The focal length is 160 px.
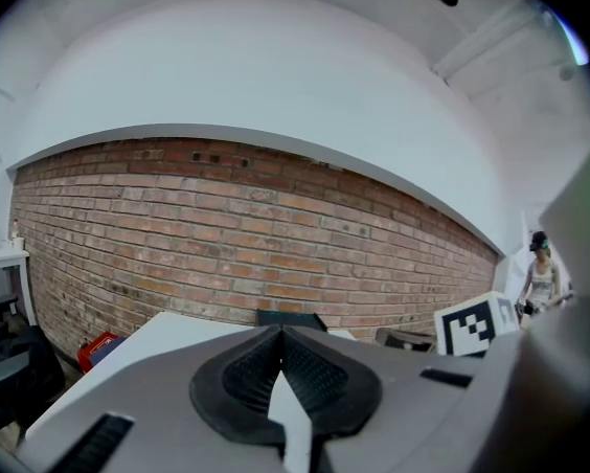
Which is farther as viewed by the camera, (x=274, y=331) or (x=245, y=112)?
(x=245, y=112)

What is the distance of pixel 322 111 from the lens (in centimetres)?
48.9

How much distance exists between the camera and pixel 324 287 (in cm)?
63.4

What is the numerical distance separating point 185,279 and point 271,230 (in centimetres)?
38.4

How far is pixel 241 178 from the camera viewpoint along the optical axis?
0.565 meters

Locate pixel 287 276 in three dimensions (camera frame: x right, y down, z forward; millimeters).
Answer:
(-29, 156, 597)

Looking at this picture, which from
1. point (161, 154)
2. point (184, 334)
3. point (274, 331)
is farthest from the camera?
point (161, 154)

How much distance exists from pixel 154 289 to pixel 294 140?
767 millimetres

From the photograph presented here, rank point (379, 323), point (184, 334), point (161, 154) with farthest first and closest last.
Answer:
point (379, 323), point (161, 154), point (184, 334)

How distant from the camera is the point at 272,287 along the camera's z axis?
583 millimetres

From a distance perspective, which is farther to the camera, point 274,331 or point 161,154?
point 161,154

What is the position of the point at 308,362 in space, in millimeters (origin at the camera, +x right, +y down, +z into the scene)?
(8, 69, 72)

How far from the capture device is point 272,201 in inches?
23.27

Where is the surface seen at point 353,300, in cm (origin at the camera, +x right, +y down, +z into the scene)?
(26.7, 28.8, 66.6)

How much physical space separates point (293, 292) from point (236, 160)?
1.855ft

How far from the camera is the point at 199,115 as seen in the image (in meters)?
0.394

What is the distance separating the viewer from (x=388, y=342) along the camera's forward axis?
0.175m

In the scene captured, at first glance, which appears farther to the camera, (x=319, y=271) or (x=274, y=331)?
(x=319, y=271)

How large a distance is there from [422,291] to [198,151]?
4.422ft

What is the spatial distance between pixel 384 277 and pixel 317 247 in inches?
15.34

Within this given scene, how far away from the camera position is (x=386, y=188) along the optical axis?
71.6 cm

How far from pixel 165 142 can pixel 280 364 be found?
0.823m

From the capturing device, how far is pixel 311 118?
1.569 ft
